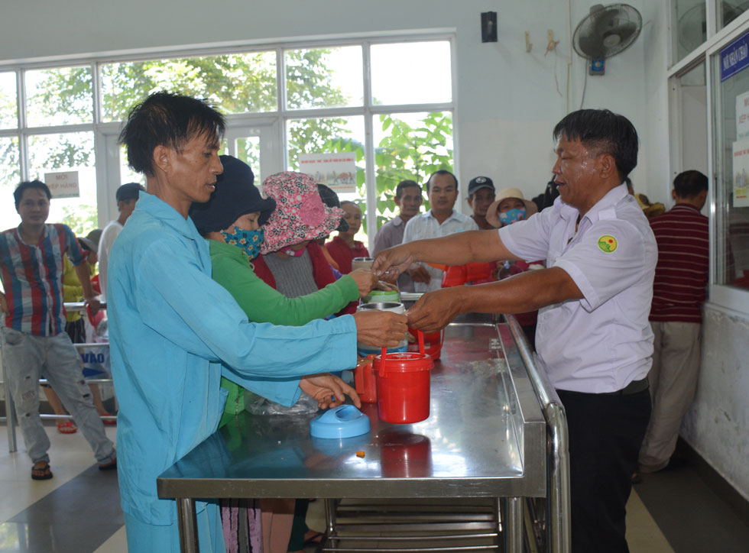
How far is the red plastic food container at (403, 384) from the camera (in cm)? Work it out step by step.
Endpoints: (420, 333), (419, 422)
Actual span: about 20.4 cm
Span in the image = sqrt((420 - 419)^2 + (422 - 333)^2) = 89 px
Focal length: about 630 px
Depth = focal length * actual span / span in the image = 630 * 20.4 / 89 = 144.4 cm
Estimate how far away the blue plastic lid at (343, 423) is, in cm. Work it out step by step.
Endpoints: (309, 426), (369, 420)
Actual span: about 14.1 cm
Span in the image = sqrt((369 - 309)^2 + (426 - 420)^2) = 60 px
Depth = focal length * actual span / span in the image = 630 * 14.1 / 60 = 148.1 cm
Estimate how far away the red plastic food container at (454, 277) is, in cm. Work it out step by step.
Endpoints: (442, 276), (465, 276)
Actual span: about 9.3 cm
Span in the image = 465 - 442 = 23 px
Depth = focal length * actual span / span in the image = 630 * 9.3 / 23 = 254.7 cm
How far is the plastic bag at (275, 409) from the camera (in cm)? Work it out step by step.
Endpoints: (244, 403), (318, 404)
Actual span: about 19.7 cm
Span in the image = sqrt((318 - 244)^2 + (404 - 403)^2) = 74 px
Depth = focal length * actual span / span in the image = 630 * 19.7 / 74 = 167.7 cm
